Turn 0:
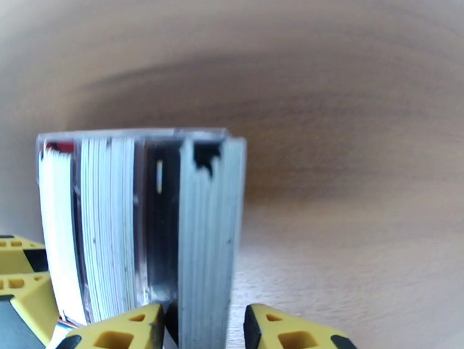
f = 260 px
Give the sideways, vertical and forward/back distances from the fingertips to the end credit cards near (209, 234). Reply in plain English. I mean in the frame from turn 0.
Looks like 0.4 centimeters to the left, 3.3 centimeters up and 0.5 centimeters forward.

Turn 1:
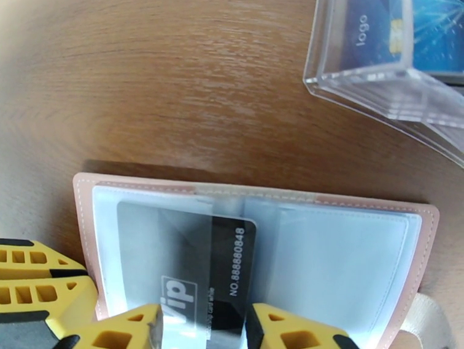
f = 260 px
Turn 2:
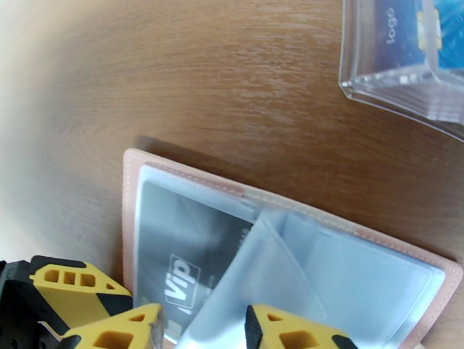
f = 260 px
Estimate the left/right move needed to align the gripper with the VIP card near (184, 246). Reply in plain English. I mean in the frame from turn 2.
1.5 centimeters to the left, roughly.

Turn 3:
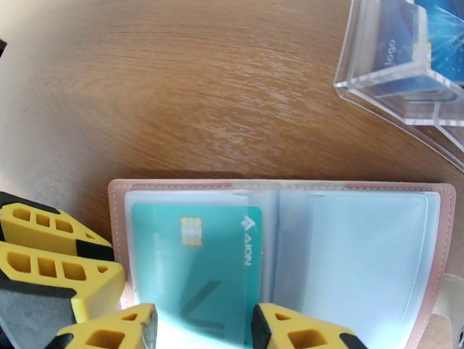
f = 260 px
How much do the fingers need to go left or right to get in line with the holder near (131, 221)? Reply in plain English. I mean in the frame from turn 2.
Should be 4.6 centimeters to the left.

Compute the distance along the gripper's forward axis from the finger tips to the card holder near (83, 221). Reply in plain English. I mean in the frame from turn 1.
Something like 3.2 centimeters.

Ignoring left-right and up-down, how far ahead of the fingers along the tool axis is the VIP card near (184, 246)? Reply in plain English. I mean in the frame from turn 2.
About 2.7 centimeters along the axis.

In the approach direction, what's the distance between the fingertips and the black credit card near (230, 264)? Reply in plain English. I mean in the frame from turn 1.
0.9 centimeters ahead.

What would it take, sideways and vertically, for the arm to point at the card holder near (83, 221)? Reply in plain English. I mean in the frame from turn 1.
Go 6.4 centimeters to the left and 1.6 centimeters up.

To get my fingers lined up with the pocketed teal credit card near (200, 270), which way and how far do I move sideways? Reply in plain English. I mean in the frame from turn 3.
0.8 centimeters to the left, roughly.

